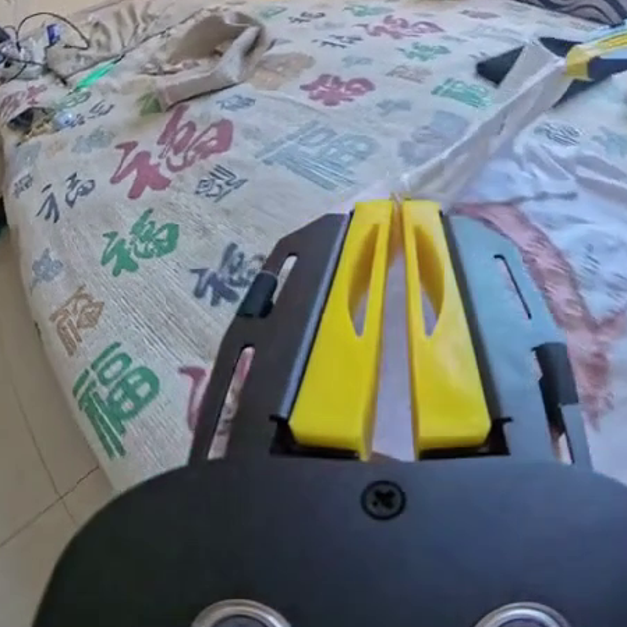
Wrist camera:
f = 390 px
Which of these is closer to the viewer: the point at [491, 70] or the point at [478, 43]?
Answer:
the point at [491, 70]
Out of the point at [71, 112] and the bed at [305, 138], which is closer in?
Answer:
the bed at [305, 138]
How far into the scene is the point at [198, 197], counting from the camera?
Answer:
526 millimeters
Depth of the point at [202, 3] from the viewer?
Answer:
1191 millimeters
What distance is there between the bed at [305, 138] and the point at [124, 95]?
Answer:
530 millimeters
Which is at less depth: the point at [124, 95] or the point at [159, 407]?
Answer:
the point at [159, 407]
